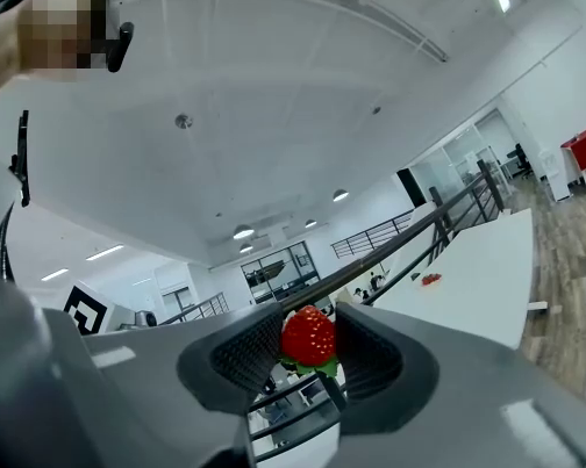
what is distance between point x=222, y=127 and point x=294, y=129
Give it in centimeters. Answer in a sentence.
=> Between point x=222, y=127 and point x=294, y=129, the distance is 138.0cm.
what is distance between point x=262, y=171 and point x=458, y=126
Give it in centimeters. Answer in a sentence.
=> Between point x=262, y=171 and point x=458, y=126, the distance is 453.0cm.
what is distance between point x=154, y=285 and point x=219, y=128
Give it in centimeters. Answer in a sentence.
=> Between point x=154, y=285 and point x=219, y=128, the distance is 466.4cm.
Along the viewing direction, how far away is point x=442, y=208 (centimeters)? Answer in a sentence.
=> From the viewpoint of this photo, point x=442, y=208 is 125.0cm away.
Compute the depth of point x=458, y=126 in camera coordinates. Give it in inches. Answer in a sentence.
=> The depth of point x=458, y=126 is 91.0in.
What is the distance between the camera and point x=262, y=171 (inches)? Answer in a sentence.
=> Point x=262, y=171 appears at a camera distance of 154.1in.
